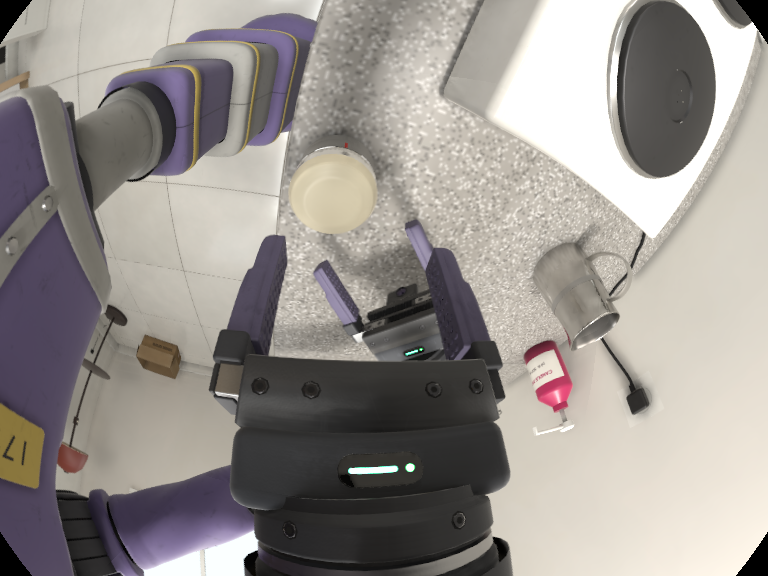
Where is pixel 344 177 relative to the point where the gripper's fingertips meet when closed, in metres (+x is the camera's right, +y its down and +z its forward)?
(-0.013, -0.052, 0.031)

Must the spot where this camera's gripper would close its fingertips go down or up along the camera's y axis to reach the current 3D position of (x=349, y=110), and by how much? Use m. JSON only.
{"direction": "up", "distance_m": 0.119}

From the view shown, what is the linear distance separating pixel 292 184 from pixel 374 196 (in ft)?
0.182

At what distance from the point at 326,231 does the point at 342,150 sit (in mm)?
59

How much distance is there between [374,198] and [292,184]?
0.183 feet

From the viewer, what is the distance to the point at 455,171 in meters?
0.223

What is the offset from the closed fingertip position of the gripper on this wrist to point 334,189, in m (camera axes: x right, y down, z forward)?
(-0.020, -0.046, 0.036)

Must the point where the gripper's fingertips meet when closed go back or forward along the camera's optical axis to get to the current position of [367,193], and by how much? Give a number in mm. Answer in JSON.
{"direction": "forward", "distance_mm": 43}

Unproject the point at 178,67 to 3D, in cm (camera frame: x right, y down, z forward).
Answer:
(-22.8, -24.5, 17.1)

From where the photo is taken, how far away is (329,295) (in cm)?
21.6

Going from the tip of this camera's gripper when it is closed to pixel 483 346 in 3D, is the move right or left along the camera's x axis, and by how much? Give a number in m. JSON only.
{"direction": "right", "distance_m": 0.047}

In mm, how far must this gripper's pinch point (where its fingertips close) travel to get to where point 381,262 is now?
171

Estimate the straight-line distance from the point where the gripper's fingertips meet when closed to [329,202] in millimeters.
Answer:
63

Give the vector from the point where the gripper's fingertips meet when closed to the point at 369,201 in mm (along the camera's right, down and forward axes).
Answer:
(2, -41, 48)

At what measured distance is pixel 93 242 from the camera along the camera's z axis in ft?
0.390

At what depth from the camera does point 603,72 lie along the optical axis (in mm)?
90

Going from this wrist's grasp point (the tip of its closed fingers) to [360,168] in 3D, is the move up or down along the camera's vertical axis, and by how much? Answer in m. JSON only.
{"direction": "up", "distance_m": 0.059}

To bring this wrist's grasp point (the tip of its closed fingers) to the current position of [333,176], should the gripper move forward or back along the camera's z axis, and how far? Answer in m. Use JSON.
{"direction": "forward", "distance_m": 0.029}

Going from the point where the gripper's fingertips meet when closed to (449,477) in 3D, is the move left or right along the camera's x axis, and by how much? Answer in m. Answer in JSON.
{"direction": "right", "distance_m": 0.027}

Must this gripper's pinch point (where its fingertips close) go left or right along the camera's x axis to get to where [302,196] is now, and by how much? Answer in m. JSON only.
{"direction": "left", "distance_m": 0.041}
